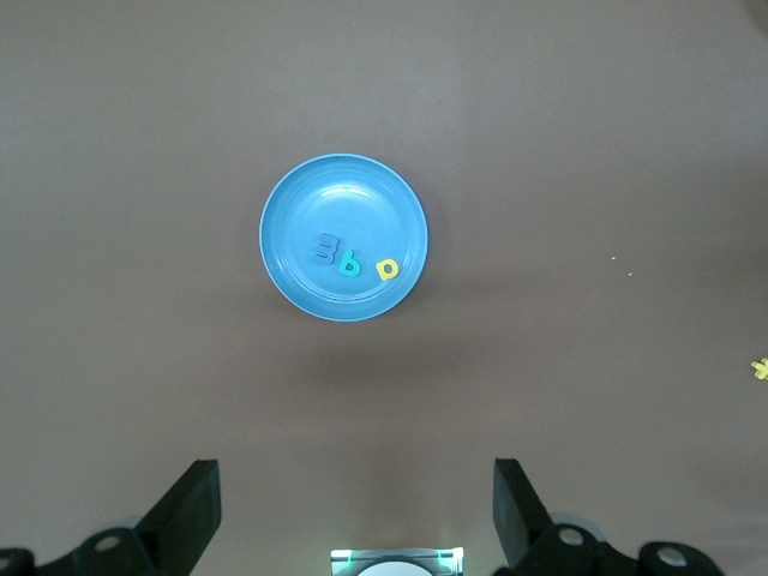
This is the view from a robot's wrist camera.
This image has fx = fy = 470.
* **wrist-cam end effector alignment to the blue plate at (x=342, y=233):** 4.5 centimetres left; 9.9 centimetres up
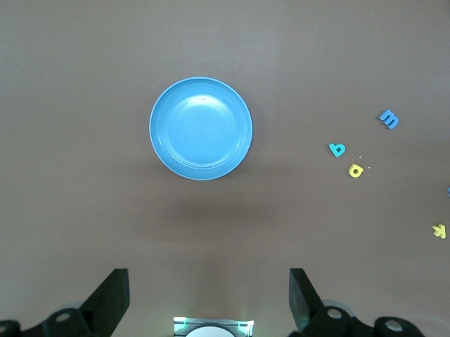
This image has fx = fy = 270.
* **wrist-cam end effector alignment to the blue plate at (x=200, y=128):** 4.3 centimetres left; 11.5 centimetres up
